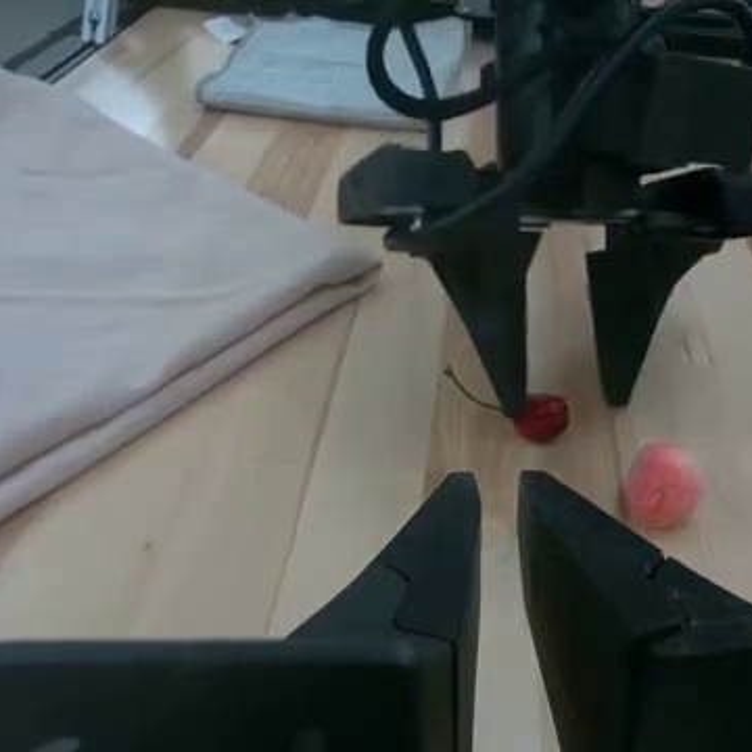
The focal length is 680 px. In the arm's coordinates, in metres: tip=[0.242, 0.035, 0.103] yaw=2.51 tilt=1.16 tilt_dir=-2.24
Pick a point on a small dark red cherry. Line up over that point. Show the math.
Small dark red cherry: pixel (542, 418)
Where the gripper would land: (432, 748)
Error right in the picture ~ 0.044 m
Error up in the picture ~ 0.121 m
Picture right, in the arm's axes = (cos(yaw), sin(yaw)) = (cos(2.51), sin(2.51)) = (-0.807, 0.590)
Picture up, in the arm's axes = (-sin(yaw), cos(yaw)) = (-0.590, -0.807)
Move = error right * picture right + error up * picture up = 0.044 * (-0.807, 0.590) + 0.121 * (-0.590, -0.807) = (-0.107, -0.072) m
Goal = tip + move = (0.242, 0.035) + (-0.107, -0.072) = (0.135, -0.037) m
Length of the move = sqrt((-0.107)**2 + (-0.072)**2) = 0.129 m
Lined up before the move (within 0.02 m)? 0.129 >= 0.02, so no
